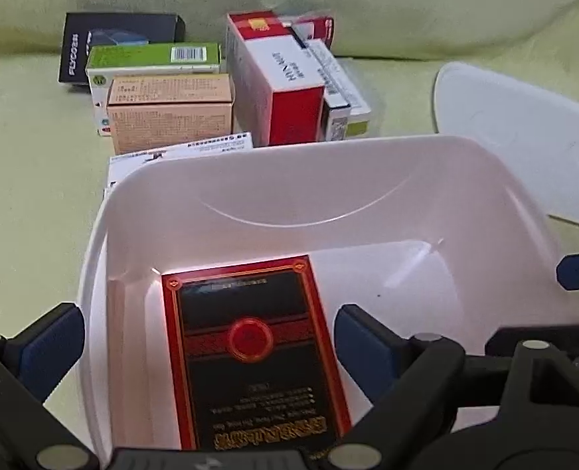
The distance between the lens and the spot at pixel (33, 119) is 19 in.
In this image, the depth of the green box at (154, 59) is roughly 16 in.
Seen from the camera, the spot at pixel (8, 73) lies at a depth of 21 in.
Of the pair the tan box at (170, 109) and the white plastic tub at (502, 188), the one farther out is the tan box.
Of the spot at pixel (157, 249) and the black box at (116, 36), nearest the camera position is the spot at pixel (157, 249).
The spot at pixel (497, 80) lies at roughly 23 in from the camera.
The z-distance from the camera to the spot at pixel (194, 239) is 14 in.
